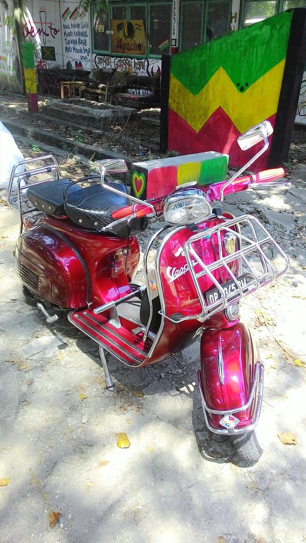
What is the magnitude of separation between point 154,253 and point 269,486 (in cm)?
249

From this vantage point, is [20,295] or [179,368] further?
[20,295]

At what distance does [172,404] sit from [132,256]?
3.43ft

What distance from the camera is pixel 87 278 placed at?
2.65m

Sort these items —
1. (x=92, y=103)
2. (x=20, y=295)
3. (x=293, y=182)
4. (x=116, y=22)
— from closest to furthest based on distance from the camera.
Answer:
(x=20, y=295) < (x=293, y=182) < (x=92, y=103) < (x=116, y=22)

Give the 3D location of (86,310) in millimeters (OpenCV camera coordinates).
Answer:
(-451, 265, 2717)

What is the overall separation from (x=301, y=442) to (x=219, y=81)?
541 cm

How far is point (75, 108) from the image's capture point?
9.23 meters

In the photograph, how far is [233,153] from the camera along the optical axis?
626 centimetres

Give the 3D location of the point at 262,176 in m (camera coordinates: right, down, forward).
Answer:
(0.57, -0.50, 2.11)

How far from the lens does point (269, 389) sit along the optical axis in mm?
2541

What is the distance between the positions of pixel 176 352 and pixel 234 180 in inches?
38.8

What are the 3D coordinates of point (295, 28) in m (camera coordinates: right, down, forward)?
(1.80, -3.08, 5.11)

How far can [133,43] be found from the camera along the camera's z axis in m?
12.6

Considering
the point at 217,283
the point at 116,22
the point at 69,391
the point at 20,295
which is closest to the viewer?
the point at 217,283

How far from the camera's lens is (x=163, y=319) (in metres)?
2.01

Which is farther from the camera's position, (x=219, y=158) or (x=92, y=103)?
(x=92, y=103)

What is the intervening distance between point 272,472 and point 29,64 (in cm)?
987

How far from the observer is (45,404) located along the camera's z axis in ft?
7.81

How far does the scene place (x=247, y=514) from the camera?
72.2 inches

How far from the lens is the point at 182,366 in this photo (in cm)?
269

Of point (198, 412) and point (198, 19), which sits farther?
point (198, 19)

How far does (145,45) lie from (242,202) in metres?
9.11
